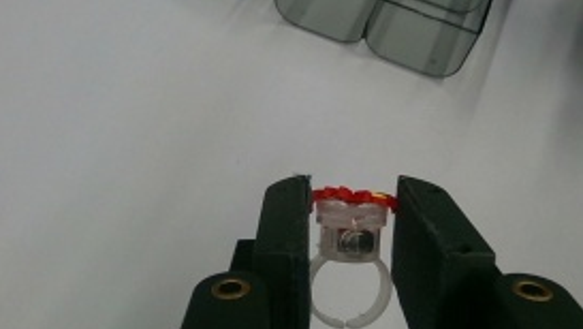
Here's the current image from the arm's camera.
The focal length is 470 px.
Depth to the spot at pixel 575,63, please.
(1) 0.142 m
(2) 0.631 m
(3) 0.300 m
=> 3
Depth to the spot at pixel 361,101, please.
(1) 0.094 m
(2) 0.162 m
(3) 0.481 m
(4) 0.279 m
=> 4
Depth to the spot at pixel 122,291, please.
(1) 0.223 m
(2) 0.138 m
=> 1
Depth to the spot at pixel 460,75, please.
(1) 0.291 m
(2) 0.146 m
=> 1
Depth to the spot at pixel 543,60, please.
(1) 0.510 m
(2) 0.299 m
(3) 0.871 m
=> 2
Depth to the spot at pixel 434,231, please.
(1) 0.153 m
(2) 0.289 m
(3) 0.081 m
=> 3
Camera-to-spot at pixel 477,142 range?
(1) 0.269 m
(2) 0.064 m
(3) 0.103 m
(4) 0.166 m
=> 1
